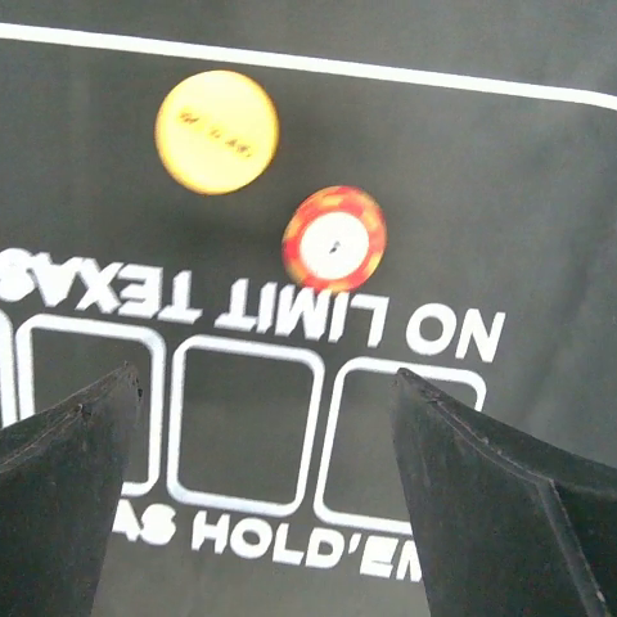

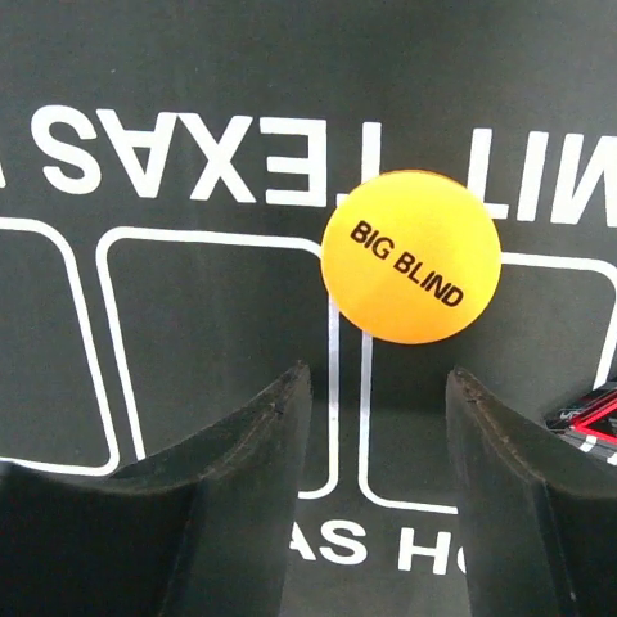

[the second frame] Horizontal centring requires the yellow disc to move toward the left.
